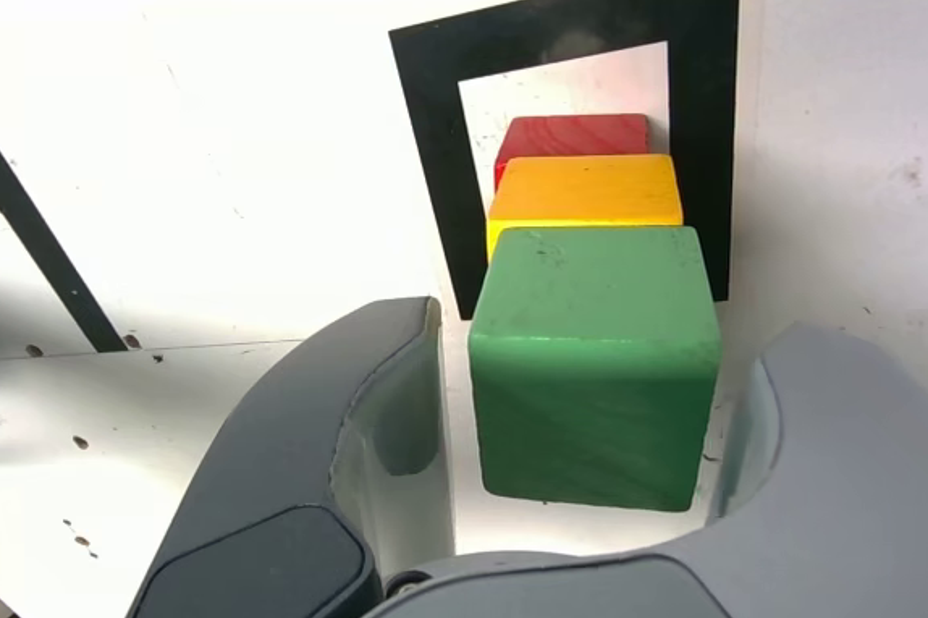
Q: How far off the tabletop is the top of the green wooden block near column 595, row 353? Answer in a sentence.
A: Its top is 125 mm up.
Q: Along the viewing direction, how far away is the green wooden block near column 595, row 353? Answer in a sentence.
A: It's roughly 98 mm from the lens.
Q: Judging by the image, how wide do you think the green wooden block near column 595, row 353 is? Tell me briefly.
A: Roughly 38 mm.
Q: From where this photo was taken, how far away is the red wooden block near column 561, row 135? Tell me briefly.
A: Somewhere near 181 mm.
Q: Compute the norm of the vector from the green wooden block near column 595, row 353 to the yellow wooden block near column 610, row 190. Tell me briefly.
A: approx 58 mm
